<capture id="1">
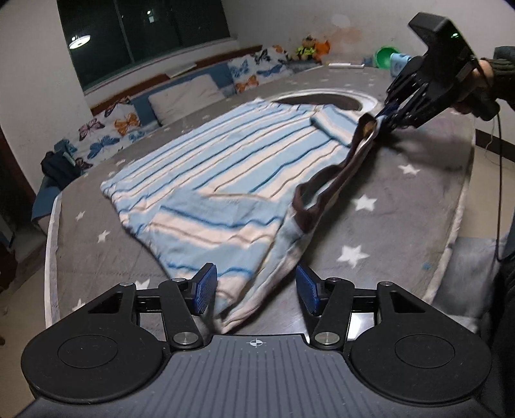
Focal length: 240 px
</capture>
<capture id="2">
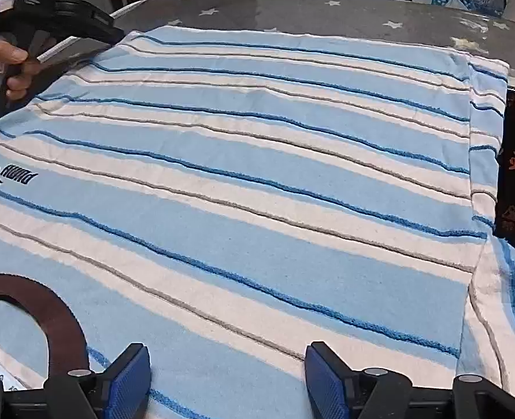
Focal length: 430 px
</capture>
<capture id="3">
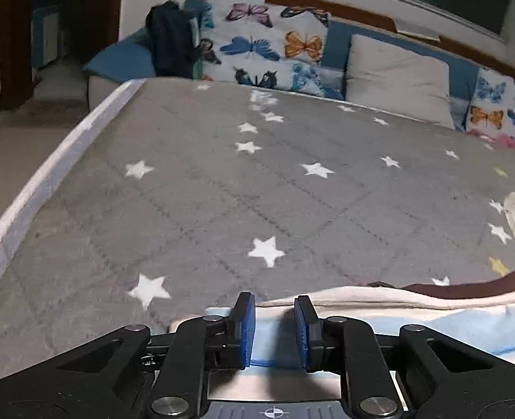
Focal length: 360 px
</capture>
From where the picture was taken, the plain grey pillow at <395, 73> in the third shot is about 64 inches away.
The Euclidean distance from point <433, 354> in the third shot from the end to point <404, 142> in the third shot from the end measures 13 inches.
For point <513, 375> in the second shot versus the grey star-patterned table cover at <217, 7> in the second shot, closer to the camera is point <513, 375> in the second shot.
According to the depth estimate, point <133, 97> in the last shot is 16 inches from the camera.
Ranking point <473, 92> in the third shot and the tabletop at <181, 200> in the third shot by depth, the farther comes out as point <473, 92> in the third shot.
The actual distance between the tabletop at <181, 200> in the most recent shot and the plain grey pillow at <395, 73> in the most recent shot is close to 68 inches.
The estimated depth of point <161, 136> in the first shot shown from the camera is 22 inches.
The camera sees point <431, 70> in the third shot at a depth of 65 inches.
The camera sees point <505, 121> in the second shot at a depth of 11 inches.
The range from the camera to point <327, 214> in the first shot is 9 inches.
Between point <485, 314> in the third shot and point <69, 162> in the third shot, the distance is 13 inches.
